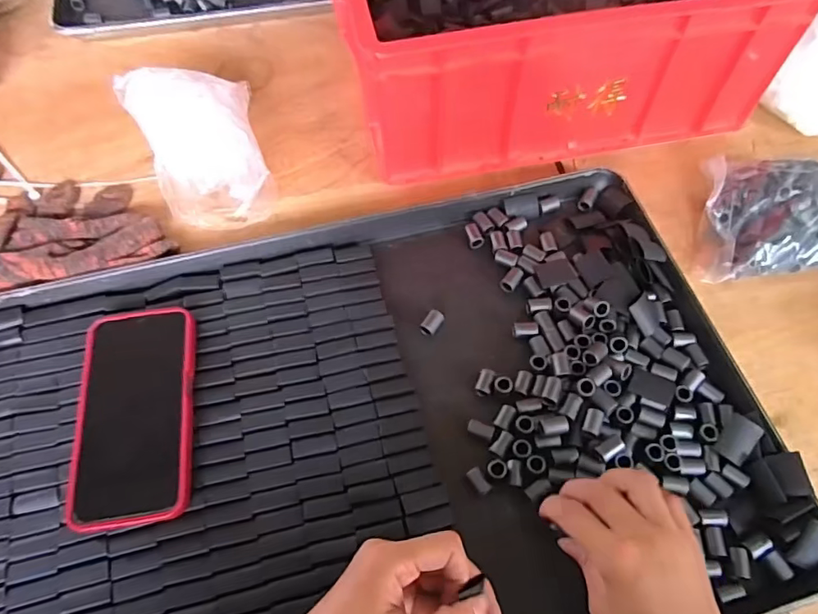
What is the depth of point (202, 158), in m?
0.464
